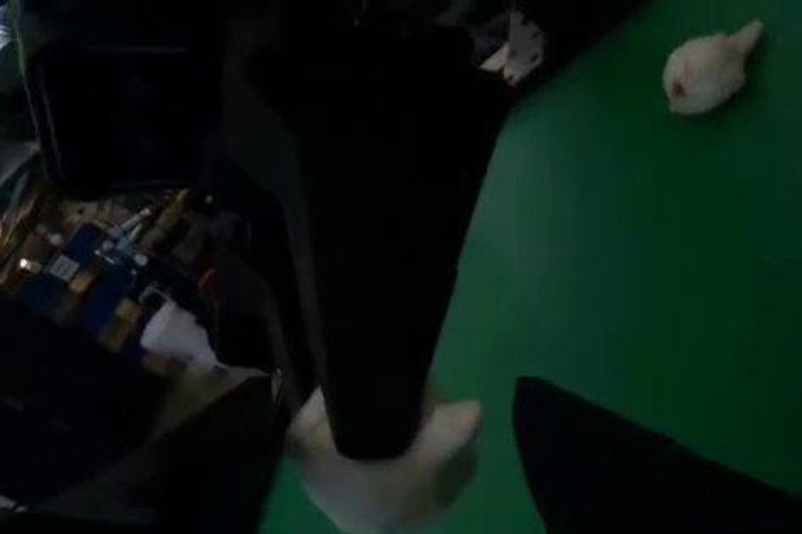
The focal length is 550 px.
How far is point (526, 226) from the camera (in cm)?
43.4
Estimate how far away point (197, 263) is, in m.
3.833
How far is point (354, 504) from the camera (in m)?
0.102
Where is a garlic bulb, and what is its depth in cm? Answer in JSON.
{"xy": [706, 64], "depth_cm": 32.0}
